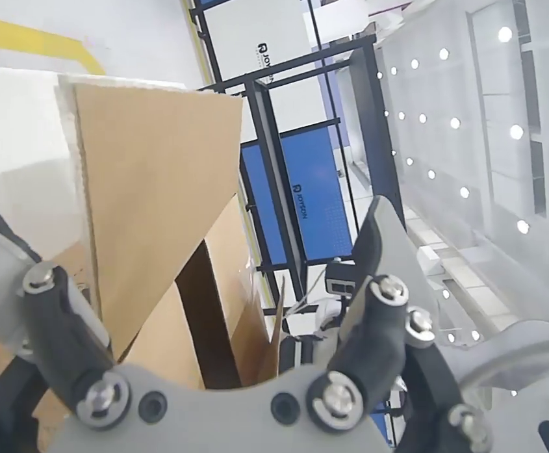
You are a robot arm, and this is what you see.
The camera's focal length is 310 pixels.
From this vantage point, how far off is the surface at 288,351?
404 mm
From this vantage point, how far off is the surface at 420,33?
5141 mm
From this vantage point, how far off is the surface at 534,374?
599 mm
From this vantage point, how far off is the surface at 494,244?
5096 mm
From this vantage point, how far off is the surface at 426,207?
5893 mm
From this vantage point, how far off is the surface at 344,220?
3369 mm
